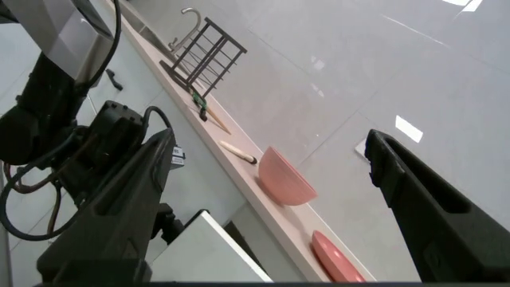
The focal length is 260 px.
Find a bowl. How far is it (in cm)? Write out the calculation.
Location: (284, 182)
Endpoints: (260, 160), (303, 203)
Span in pixels = sqrt((303 - 260)^2 + (203 - 160)^2) = 61 px
Actual span: about 12.8 cm
Distance = focal length * actual span / span in pixels = 260 * 12.8 / 61 = 54.6 cm
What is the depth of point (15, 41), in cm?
131.8
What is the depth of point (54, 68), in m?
0.316
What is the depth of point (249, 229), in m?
0.450
